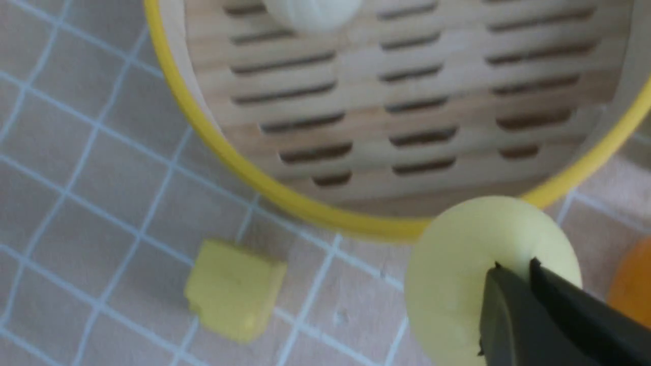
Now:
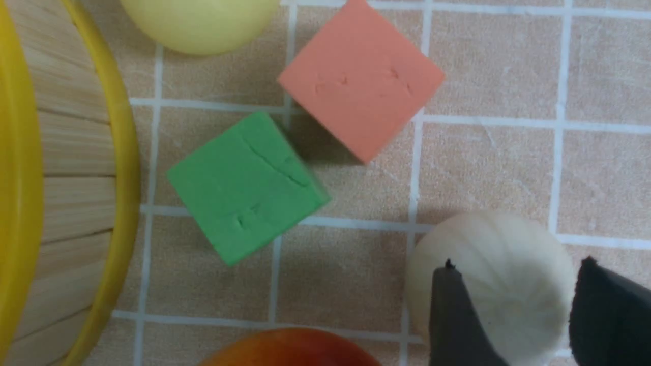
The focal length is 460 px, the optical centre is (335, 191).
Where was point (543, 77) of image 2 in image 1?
out of view
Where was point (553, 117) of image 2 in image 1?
out of view
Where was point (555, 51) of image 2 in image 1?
out of view
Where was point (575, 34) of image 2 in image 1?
out of view
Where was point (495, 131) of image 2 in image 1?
out of view
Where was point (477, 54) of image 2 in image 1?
out of view
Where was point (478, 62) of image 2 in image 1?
out of view
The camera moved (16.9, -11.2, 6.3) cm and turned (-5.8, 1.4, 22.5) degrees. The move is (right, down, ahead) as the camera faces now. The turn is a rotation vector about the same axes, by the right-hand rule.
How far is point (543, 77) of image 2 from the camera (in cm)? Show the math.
In image 1: out of view, so can't triangulate
Depth by eye ≈ 16.6 cm
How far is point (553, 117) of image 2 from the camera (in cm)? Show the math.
In image 1: out of view, so can't triangulate
Depth by eye ≈ 16.6 cm
